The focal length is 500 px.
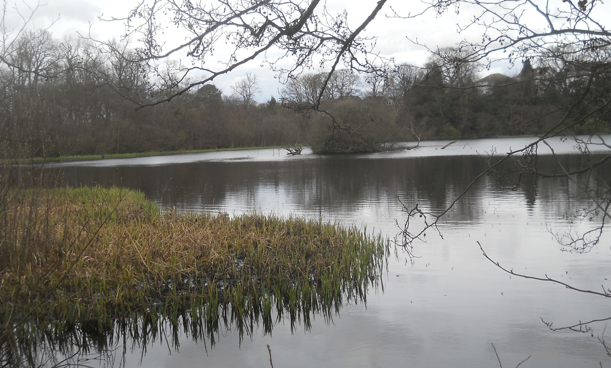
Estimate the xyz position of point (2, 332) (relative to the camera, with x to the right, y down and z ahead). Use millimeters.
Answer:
(-2348, 1149, 3896)

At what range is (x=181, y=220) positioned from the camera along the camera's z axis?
9406mm

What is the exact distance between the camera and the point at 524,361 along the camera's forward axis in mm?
4527

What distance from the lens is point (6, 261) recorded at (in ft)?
18.7

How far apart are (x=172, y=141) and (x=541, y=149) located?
3578cm

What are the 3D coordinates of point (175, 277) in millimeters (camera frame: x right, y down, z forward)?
(-1653, 1191, 6387)

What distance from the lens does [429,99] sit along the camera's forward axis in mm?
53688

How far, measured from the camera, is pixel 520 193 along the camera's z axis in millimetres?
15398

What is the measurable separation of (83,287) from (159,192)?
11.9m

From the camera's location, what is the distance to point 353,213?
12.5 meters

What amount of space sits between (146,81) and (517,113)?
415 centimetres

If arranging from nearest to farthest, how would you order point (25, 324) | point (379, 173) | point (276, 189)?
point (25, 324) → point (276, 189) → point (379, 173)

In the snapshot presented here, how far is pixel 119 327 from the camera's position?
5.49 meters

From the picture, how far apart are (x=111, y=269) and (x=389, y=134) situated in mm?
37537

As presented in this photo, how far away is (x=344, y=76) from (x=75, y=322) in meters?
8.46

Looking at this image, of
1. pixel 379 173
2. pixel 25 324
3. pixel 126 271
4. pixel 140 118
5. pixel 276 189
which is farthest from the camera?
pixel 140 118

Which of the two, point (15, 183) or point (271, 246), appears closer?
point (15, 183)

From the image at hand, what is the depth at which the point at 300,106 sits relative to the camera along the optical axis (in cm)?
601

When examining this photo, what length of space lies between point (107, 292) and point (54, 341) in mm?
761

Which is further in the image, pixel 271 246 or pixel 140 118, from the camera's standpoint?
pixel 140 118

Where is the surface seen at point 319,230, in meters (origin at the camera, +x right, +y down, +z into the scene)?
(0.26, 0.83, 9.05)

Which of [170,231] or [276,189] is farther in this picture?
[276,189]

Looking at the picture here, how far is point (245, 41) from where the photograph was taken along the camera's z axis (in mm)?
5074
